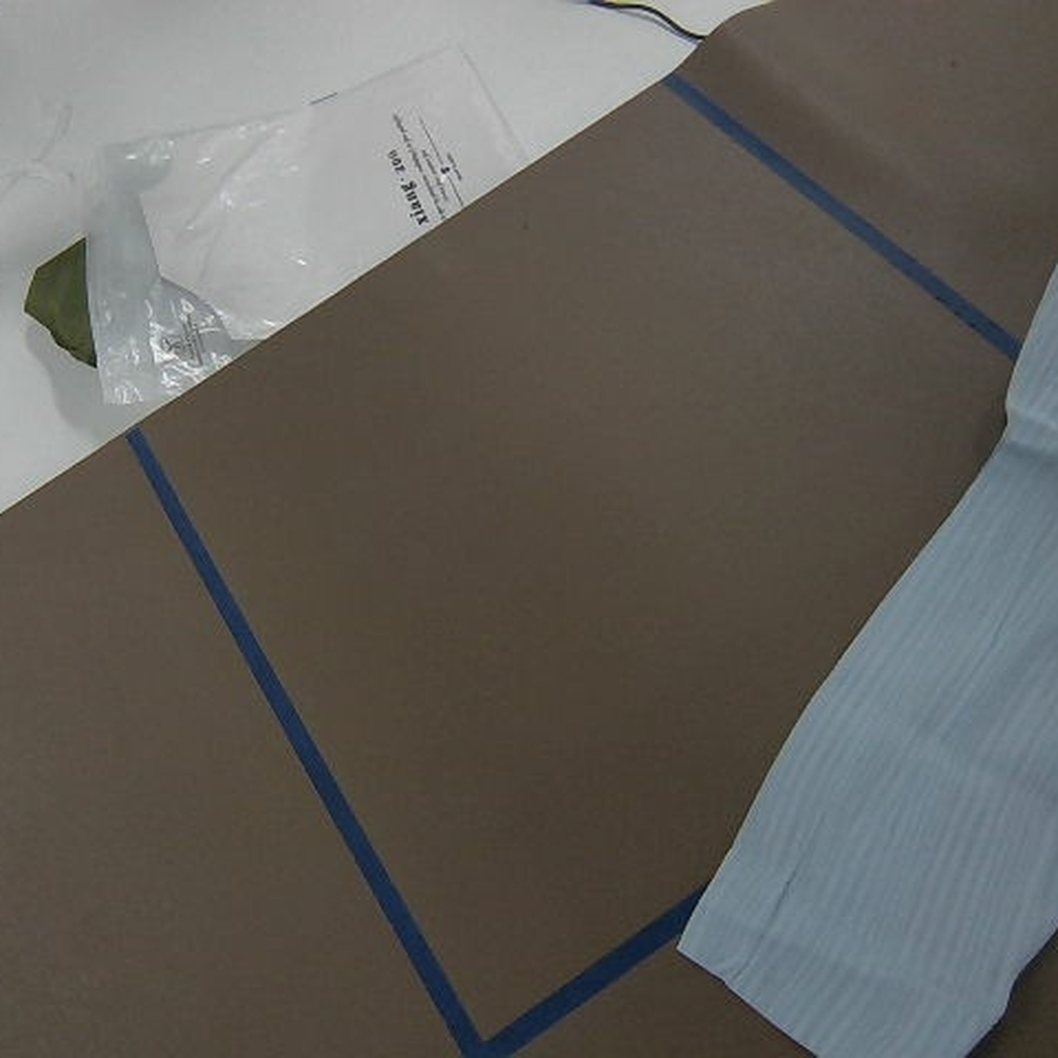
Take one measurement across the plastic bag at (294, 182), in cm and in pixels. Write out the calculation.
True span ≈ 35.6 cm
Edges: (91, 300), (477, 77)
Apparent span = √((477 − 91)² + (300 − 77)²) = 446 px
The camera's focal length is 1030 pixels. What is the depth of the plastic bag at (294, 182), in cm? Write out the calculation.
Depth = focal length × true span ÷ apparent span = 1030 × 35.6 ÷ 446 = 82.2 cm
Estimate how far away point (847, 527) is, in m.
0.487
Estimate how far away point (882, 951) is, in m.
0.406
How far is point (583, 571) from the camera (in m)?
0.510
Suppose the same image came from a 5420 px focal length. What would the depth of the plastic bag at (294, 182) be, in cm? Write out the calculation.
Depth = focal length × true span ÷ apparent span = 5420 × 35.6 ÷ 446 = 432.6 cm
